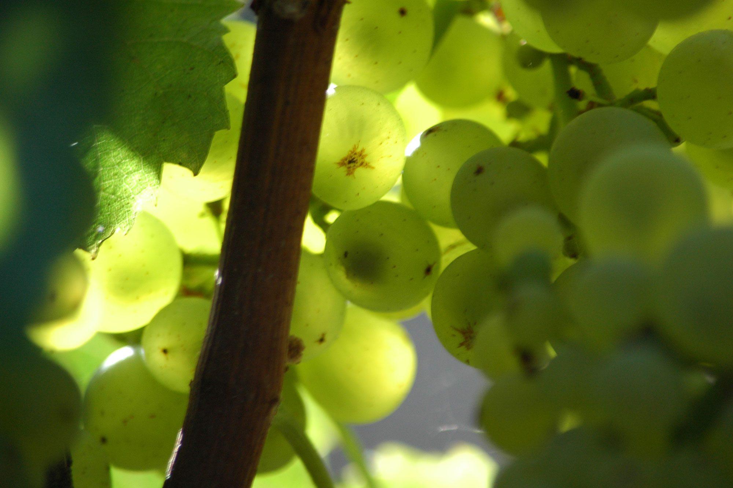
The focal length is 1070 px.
Question: For my lab report, what is the width of the green grape located at (640,203) (centimetres)?
Answer: 1.3 cm.

Question: What depth does the camera see the green grape located at (640,203) at (centimetres)?
Answer: 10.3 cm.

